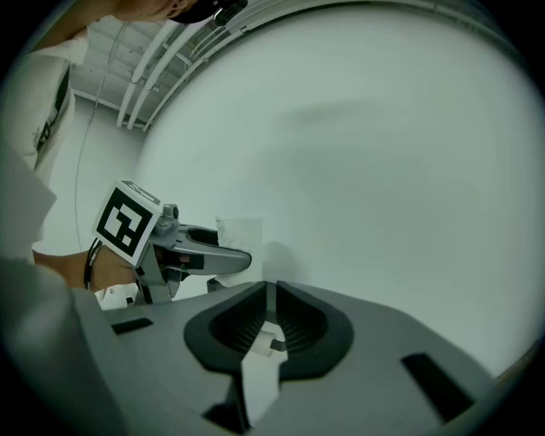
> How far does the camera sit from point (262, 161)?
0.279 m
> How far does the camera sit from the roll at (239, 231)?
0.172 m
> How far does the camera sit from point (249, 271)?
0.168 m
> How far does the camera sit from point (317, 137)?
0.228 m
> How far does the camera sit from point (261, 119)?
0.294 m
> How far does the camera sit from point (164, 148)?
0.623 m
